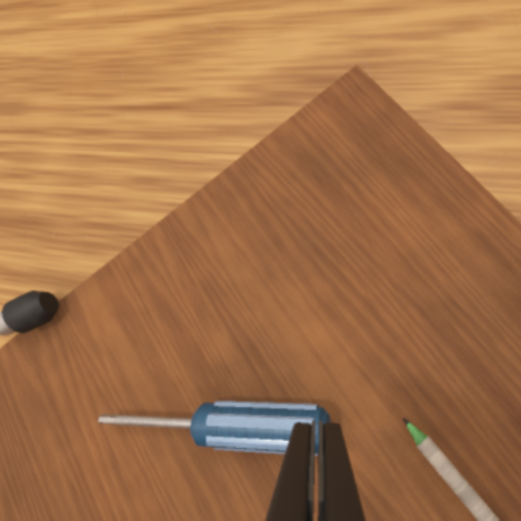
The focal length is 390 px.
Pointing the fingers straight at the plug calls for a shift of 0.166 meters left and 0.017 meters up.
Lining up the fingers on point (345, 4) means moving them 0.017 meters right and 0.210 meters up.
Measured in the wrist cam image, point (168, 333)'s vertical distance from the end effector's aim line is 0.006 meters up.
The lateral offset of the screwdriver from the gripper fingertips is 0.037 meters left.
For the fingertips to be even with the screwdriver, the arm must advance 0.059 meters.
